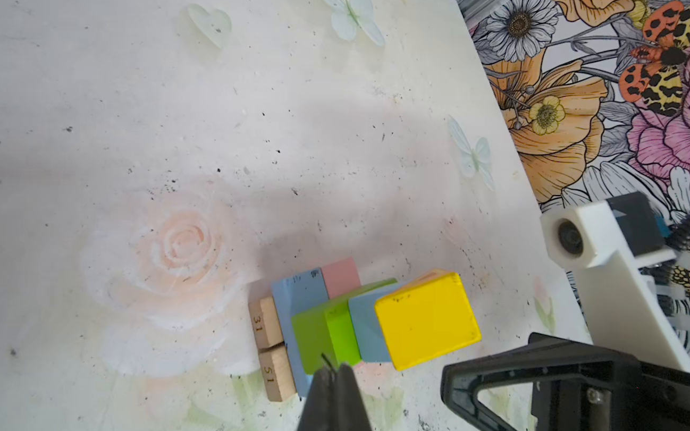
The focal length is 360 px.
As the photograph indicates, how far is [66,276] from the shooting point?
16.2 cm

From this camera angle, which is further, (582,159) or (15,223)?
(582,159)

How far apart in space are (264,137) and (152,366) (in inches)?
5.92

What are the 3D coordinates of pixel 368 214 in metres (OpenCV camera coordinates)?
(0.019, -0.002, 0.310)

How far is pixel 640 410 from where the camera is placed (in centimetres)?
17.4

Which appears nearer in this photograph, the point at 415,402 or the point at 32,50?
the point at 32,50

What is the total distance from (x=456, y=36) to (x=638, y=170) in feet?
1.153

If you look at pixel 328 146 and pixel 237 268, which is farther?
pixel 328 146

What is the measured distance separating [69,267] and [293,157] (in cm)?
15.2

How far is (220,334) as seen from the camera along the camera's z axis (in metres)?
0.201

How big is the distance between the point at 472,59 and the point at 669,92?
0.939 ft

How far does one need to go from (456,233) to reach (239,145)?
25.8 centimetres

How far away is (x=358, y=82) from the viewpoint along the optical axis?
356 mm

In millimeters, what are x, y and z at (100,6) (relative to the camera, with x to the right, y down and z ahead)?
(-147, -118, 202)

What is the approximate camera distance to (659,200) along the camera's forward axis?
0.570 metres

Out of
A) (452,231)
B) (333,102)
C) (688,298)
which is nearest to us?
(333,102)

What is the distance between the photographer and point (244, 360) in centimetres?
20.7

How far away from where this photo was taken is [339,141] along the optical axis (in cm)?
31.3

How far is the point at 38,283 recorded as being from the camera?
0.508 feet

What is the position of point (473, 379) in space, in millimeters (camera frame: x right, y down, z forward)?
(63, 75, 186)

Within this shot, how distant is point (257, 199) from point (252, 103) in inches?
2.76

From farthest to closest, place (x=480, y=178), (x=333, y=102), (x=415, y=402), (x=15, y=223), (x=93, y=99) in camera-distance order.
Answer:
(x=480, y=178) > (x=333, y=102) > (x=415, y=402) > (x=93, y=99) > (x=15, y=223)

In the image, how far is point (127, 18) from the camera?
21.2cm
